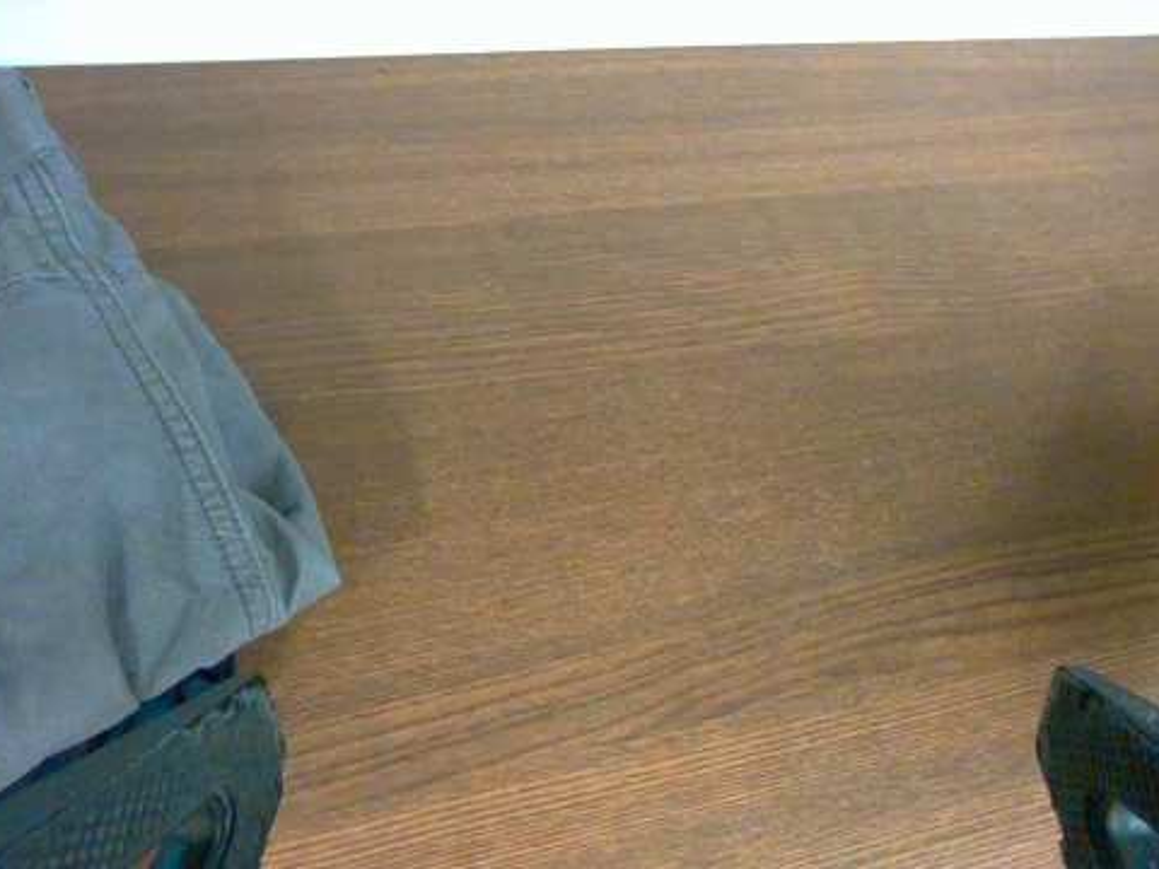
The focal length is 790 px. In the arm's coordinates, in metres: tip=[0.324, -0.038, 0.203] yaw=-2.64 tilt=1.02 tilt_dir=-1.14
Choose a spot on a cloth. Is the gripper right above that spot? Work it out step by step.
Cloth: pixel (109, 539)
Spot straight below the gripper: (589, 850)
Error right in the picture ≈ -0.146 m
Error up in the picture ≈ 0.071 m
Picture right, in the arm's axes = (cos(yaw), sin(yaw)) = (cos(-2.64), sin(-2.64)) = (-0.877, -0.481)
Picture up, in the arm's axes = (-sin(yaw), cos(yaw)) = (0.481, -0.877)
Move = error right × picture right + error up × picture up = -0.146 × (-0.877, -0.481) + 0.071 × (0.481, -0.877) = (0.162, 0.008) m
Goal = tip + move = (0.324, -0.038) + (0.162, 0.008) = (0.486, -0.030) m
Length of the move = √(0.162² + 0.008²) = 0.162 m
Lined up (within 0.02 m)? 0.162 ≥ 0.02, so no
